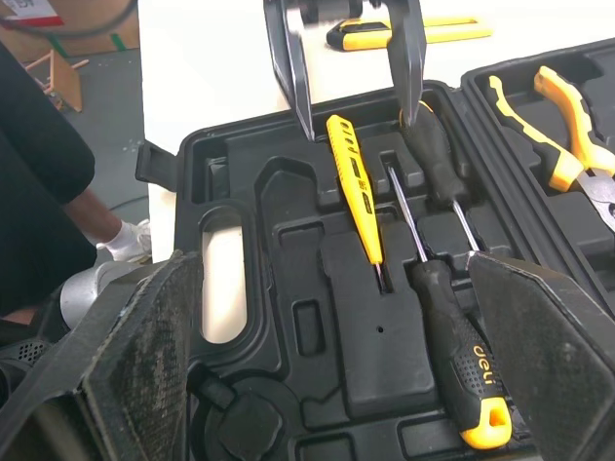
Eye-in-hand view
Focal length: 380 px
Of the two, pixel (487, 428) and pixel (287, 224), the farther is pixel (287, 224).
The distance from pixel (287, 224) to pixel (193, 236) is 5.6 centimeters.
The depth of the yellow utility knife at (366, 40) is 34.0 centimeters.
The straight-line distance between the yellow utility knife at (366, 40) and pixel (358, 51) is 1.2 centimeters.
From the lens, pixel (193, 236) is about 22.5 centimeters away.
